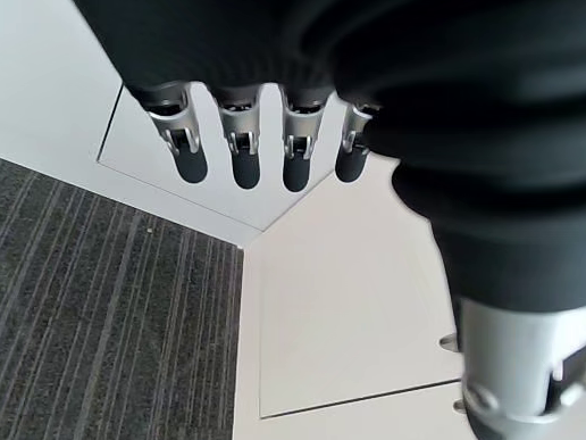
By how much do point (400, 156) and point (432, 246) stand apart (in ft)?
1.248

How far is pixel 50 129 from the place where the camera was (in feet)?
1.925

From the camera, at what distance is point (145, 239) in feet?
2.316

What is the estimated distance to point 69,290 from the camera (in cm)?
57.3

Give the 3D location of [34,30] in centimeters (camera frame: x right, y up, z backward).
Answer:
(-32.6, 23.8, -46.9)

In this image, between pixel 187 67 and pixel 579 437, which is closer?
pixel 187 67

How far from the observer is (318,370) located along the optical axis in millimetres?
496

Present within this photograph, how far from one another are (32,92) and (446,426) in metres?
0.687

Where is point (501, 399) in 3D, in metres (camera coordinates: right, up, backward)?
(0.037, -0.032, -0.060)

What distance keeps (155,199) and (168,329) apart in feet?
0.869

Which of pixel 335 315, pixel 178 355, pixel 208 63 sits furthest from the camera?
pixel 178 355

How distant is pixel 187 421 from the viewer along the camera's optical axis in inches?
22.59

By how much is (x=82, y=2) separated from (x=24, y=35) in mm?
546

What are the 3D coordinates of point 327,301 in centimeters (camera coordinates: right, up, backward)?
(5.3, -12.8, -53.6)

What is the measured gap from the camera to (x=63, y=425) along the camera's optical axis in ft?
1.552

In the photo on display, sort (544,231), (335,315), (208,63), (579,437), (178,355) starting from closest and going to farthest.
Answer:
(544,231) < (208,63) < (579,437) < (335,315) < (178,355)

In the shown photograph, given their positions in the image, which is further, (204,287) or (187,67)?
(204,287)

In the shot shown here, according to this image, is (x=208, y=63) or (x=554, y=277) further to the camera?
(x=208, y=63)

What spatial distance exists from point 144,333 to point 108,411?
13.3 centimetres

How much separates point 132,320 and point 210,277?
0.183m

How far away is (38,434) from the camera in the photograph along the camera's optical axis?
1.481ft

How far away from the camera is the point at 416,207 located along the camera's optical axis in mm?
63

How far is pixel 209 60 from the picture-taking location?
0.078 meters
